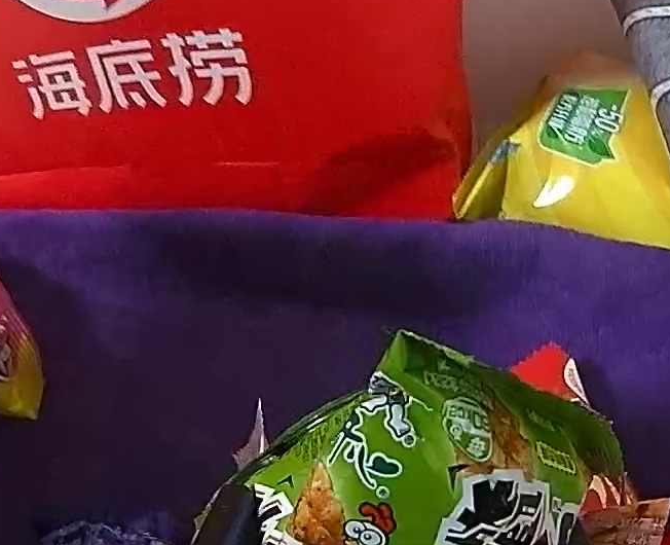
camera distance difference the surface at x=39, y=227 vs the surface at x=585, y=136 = 3.3 cm
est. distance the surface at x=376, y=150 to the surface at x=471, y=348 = 7.3 cm
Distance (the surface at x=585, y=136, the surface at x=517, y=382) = 14.1 cm
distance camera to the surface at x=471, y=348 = 20.3 cm
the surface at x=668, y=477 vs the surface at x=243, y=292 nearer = the surface at x=668, y=477
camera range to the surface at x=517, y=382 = 10.3 cm
